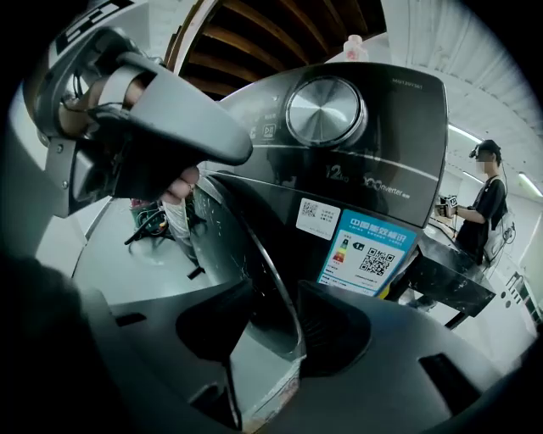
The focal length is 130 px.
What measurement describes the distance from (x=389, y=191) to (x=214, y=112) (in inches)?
4.93

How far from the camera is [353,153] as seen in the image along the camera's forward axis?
84 millimetres

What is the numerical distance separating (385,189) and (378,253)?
2.15 inches

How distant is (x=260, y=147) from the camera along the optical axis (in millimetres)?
136

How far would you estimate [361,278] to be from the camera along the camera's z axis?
0.10 metres

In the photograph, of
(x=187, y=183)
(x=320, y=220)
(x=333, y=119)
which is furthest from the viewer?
(x=320, y=220)

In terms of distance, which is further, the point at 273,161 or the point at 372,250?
the point at 273,161

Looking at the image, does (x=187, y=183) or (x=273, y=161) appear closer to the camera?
(x=187, y=183)

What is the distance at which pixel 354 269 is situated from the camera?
0.11 meters

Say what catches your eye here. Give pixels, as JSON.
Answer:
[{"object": "round door", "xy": [237, 247]}, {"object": "person", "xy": [484, 200]}]

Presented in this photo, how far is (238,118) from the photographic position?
0.14 metres

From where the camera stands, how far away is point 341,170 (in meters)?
0.09

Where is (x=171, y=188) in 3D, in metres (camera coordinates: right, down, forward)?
(-0.086, -0.025, 0.089)

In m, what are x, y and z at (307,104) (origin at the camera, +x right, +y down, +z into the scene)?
(0.026, -0.091, 0.080)

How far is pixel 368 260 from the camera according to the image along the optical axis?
0.10 metres

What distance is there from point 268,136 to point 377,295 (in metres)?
0.20

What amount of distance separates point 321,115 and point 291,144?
4.1cm

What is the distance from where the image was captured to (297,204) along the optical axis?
12.7 centimetres
